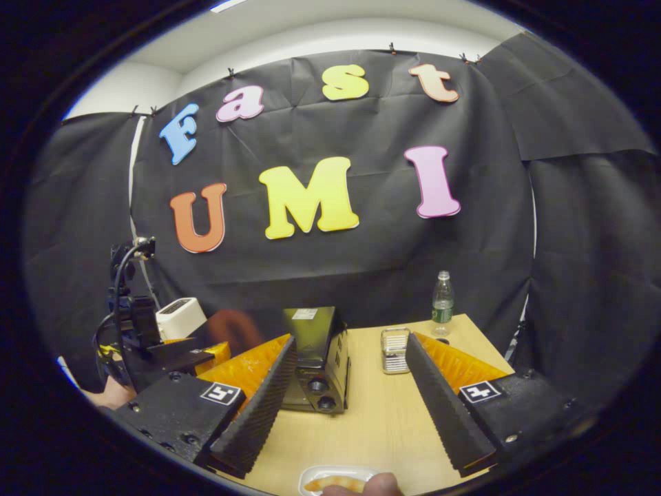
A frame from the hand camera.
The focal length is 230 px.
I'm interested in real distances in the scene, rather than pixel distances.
As the crow flies, pixel (x=327, y=401) to pixel (x=496, y=392) is 37.2 cm.
Pixel (x=363, y=108) lies at roughly 70.7 cm from the camera.
Of pixel (x=481, y=301) and pixel (x=327, y=401), the more distant from the viewpoint is pixel (x=481, y=301).
The camera sees pixel (x=184, y=205) at a depth of 79.9 cm.
